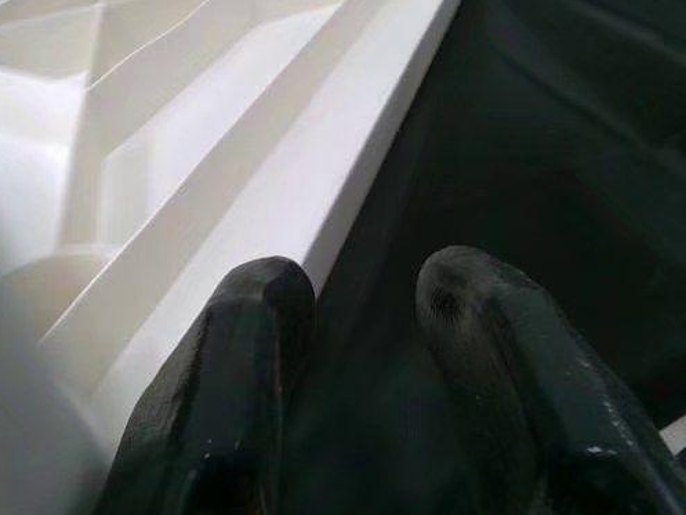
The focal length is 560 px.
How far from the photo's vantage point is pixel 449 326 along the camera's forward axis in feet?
0.28

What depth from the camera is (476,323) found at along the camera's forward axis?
0.250ft

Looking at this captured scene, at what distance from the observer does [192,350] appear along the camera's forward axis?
7.0 cm

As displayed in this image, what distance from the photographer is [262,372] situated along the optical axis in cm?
6.6

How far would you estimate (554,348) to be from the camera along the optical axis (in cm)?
6.7

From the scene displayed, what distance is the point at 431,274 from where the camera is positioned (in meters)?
0.10

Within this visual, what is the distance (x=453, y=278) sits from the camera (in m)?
0.09

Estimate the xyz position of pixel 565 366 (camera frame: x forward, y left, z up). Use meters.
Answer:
(0.065, -0.025, -0.012)

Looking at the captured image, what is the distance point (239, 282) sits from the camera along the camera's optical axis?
8.5cm

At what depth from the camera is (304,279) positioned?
96mm
